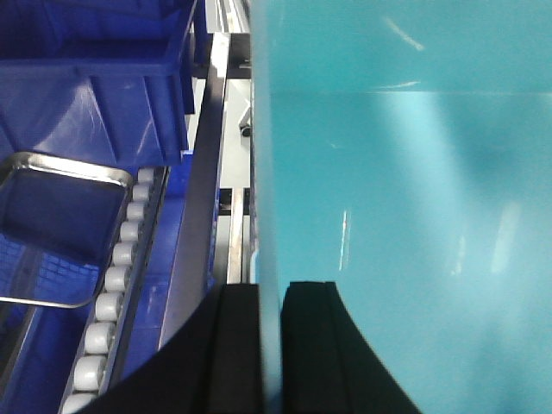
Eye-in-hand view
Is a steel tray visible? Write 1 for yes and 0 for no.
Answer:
1
